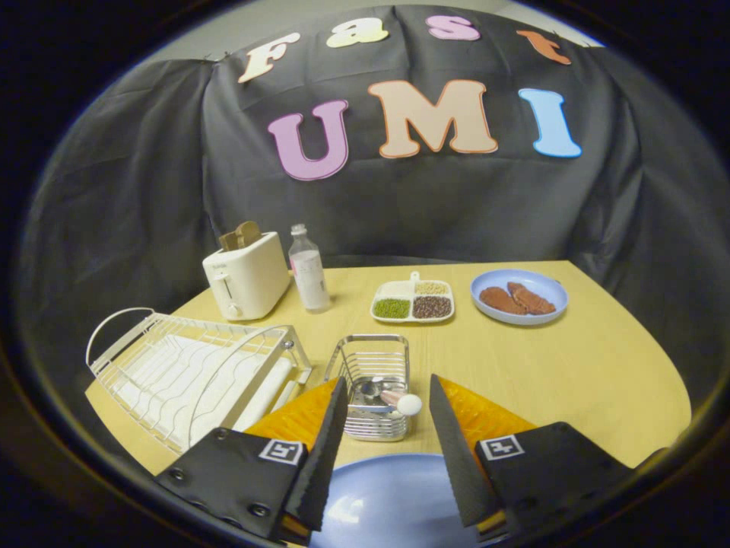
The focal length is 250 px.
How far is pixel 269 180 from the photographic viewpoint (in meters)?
0.811

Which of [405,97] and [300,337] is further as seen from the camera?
[405,97]

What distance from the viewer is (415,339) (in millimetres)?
386

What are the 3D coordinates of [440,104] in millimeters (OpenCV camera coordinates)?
(210, -598, 562)

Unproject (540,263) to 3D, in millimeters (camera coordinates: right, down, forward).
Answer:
(473, -38, 556)

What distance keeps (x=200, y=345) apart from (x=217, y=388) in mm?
153

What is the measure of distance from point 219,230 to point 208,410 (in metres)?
0.958

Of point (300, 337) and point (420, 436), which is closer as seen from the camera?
point (420, 436)

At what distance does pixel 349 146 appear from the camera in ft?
2.283

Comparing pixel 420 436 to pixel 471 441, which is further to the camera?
pixel 420 436

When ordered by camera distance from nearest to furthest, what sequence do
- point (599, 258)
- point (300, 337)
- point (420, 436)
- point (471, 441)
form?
point (471, 441) → point (420, 436) → point (300, 337) → point (599, 258)

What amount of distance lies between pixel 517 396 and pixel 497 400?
0.091 feet

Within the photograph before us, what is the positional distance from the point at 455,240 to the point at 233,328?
65.7cm

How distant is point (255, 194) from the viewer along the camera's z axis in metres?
0.847

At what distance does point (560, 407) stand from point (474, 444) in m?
0.258

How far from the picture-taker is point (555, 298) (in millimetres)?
381

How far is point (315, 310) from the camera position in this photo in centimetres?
50.9

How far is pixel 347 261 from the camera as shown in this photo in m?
0.866

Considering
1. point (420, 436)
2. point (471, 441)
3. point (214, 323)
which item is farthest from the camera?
point (214, 323)

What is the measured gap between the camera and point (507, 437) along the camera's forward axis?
57 mm

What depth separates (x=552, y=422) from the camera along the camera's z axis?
0.572 feet

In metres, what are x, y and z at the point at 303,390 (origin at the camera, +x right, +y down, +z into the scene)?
(-0.093, 0.188, 0.313)
